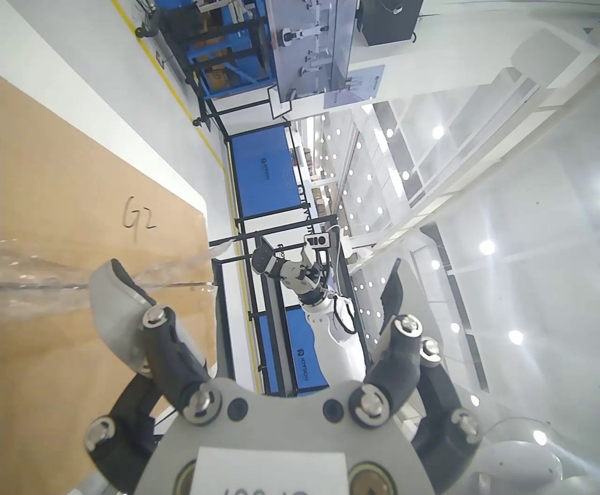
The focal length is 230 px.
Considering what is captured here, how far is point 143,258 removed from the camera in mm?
210

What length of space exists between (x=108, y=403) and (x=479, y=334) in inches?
216.02

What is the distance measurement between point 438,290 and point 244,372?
14.379 ft

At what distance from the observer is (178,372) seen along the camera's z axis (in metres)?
0.065

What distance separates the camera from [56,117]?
14.0cm

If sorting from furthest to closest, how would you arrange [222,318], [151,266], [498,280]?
[498,280]
[222,318]
[151,266]

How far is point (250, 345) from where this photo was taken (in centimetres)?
292.0

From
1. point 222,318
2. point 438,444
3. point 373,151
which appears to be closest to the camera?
point 438,444

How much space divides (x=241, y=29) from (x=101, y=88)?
60.74 inches

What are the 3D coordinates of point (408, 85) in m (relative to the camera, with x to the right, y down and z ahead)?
(1.862, -2.544, 3.274)

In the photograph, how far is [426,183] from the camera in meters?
4.585

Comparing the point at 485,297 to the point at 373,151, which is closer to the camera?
the point at 485,297

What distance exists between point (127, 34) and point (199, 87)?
112.6 cm

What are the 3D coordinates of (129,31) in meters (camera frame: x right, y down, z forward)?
(-1.187, -1.662, 1.524)

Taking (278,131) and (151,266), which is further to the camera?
(278,131)

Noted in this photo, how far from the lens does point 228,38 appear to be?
223.3 centimetres

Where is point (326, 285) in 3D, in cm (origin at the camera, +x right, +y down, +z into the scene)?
(8.1, 7.0, 46.3)

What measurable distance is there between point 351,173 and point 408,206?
5.553 ft

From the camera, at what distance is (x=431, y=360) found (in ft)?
0.242

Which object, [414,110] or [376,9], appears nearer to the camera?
[376,9]

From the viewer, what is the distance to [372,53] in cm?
288.1

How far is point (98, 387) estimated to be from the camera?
141 millimetres

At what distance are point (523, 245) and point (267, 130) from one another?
455.7cm
